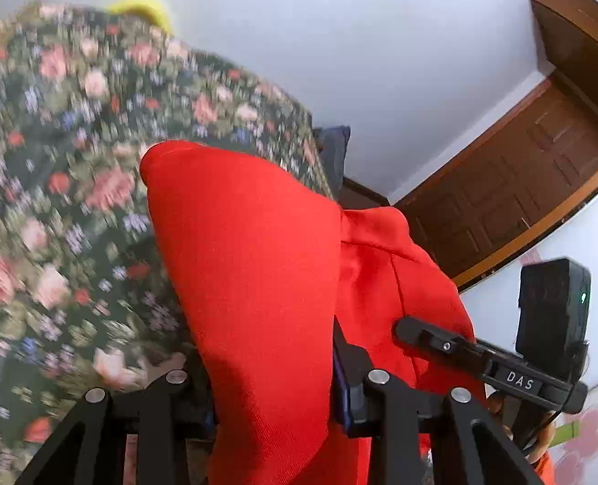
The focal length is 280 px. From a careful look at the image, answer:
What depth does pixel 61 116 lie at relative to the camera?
0.215 meters

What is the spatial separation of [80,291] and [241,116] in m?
0.341

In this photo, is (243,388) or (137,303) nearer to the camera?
(243,388)

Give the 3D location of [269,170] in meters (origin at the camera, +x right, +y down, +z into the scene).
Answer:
(-0.012, -0.032, 0.119)

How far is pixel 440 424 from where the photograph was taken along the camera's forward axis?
0.063 metres

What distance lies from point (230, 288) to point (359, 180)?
1.980 meters

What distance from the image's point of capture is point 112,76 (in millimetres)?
269

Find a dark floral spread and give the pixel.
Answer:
(42,215)

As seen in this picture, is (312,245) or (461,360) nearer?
(312,245)

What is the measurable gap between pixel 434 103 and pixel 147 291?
1.820 metres

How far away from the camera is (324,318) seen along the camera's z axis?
97 mm

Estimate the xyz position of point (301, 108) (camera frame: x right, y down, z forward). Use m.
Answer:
(0.011, -0.338, 0.646)

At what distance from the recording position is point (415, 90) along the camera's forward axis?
1341mm

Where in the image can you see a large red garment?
(251, 256)

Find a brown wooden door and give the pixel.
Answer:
(528,165)

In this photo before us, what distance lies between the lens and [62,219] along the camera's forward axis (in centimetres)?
22.3

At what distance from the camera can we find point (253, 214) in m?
0.104

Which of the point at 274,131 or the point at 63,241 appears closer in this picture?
the point at 63,241

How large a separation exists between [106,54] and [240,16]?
862 millimetres

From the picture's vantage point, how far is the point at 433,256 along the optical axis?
71.74 inches
